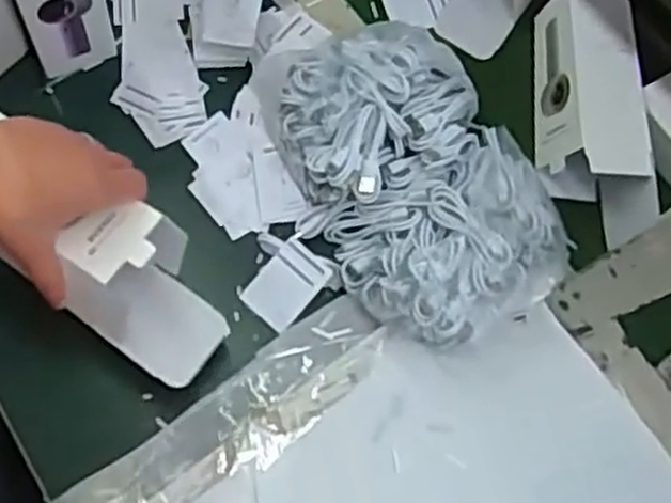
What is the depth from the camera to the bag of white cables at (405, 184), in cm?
67.5
